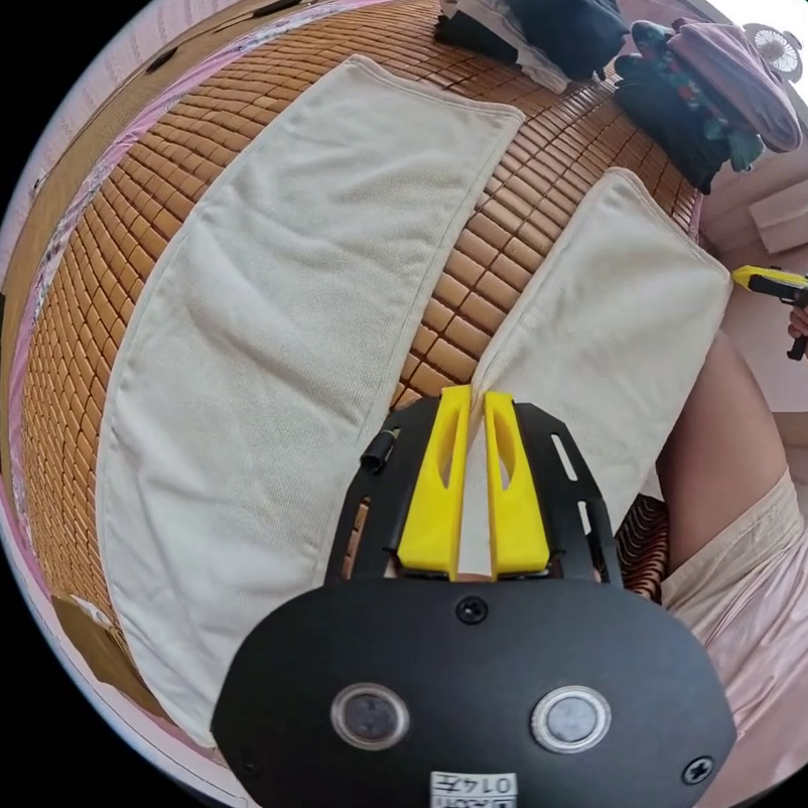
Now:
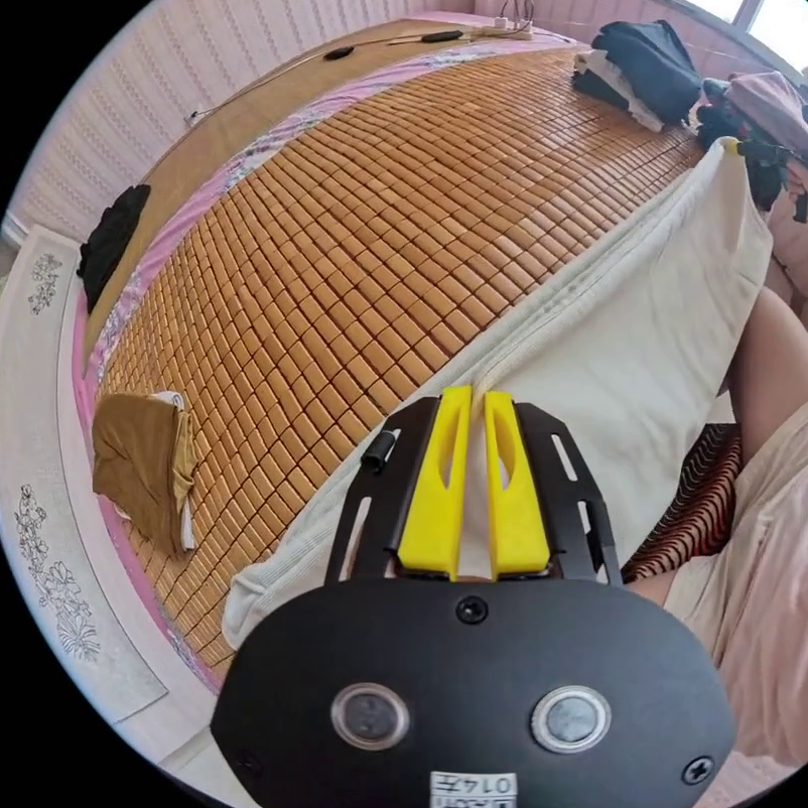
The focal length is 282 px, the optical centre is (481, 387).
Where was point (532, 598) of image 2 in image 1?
on the gripper
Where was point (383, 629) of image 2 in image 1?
on the gripper
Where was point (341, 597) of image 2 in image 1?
on the gripper
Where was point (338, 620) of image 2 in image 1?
on the gripper
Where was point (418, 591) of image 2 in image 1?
on the gripper
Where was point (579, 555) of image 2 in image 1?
on the gripper
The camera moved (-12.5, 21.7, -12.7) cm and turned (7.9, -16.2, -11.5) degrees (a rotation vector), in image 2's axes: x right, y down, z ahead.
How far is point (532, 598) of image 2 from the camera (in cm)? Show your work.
In image 1: it moves with the camera, so can't triangulate
Depth by eye ≈ 4.7 cm
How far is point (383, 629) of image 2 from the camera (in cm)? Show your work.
In image 1: it moves with the camera, so can't triangulate
Depth by eye ≈ 4.1 cm
